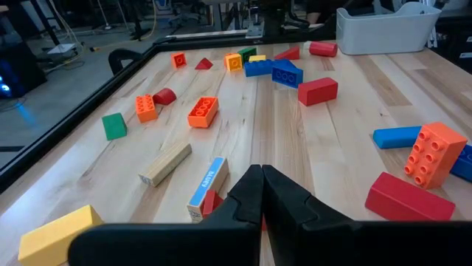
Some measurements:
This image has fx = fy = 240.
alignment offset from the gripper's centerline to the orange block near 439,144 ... 179 millimetres to the right / 28 millimetres down
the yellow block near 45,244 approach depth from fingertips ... 69 millimetres
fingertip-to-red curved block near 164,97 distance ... 394 millimetres
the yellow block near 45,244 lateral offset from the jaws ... 184 millimetres to the left
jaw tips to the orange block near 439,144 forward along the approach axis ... 110 millimetres
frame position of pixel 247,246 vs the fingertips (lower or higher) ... lower
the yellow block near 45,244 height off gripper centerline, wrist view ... 109 millimetres down
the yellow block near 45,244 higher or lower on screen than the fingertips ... lower
